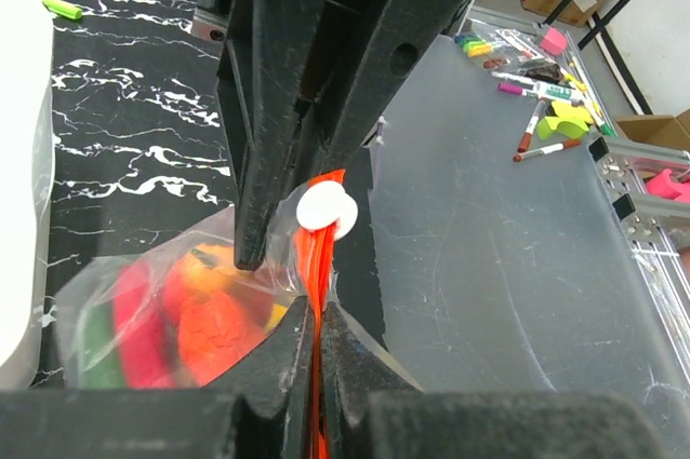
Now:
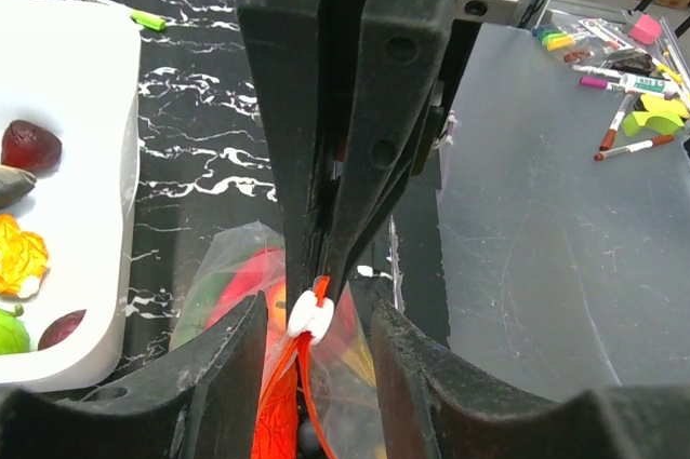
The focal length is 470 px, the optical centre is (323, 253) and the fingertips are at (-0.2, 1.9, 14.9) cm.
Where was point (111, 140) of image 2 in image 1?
[23, 138]
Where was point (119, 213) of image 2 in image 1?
[32, 215]
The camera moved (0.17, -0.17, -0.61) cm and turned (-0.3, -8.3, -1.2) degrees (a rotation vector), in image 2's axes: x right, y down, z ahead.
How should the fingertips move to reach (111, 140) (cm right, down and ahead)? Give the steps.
Match in image 1: (23, 138)
Lens distortion: small
With the camera's turn undone = (23, 138) rotated by (0.3, 8.3, 1.2) degrees = (113, 139)
Shift in x = 113 - 111 = 2 px, too small to triangulate
Estimated depth ~ 33.3 cm
Right of the camera ~ -15.2 cm
Down from the camera ~ -8.0 cm
Offset = (right, down, depth) - fingertips = (-15.2, -8.0, 33.3) - (-0.2, 1.9, 14.9) = (-15.0, -9.9, 18.4) cm
Between the fingers? no
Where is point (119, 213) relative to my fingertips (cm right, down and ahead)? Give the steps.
Match in image 1: (32, 215)
Lens distortion: small
With the camera's turn undone = (32, 215) rotated by (0.3, 8.3, 1.2) degrees = (120, 210)
Shift in y = 210 - 213 = -3 px, too small to triangulate
Estimated depth ~ 30.4 cm
Right of the camera = (x - centre x) * depth / focal length = (119 - 323) * 30.4 / 470 = -13.2 cm
Down from the camera = (y - centre y) * depth / focal length = (213 - 253) * 30.4 / 470 = -2.6 cm
Offset = (right, down, depth) - fingertips = (-13.2, -2.6, 30.4) - (-0.2, 1.9, 14.9) = (-13.0, -4.5, 15.5) cm
Between the fingers? no
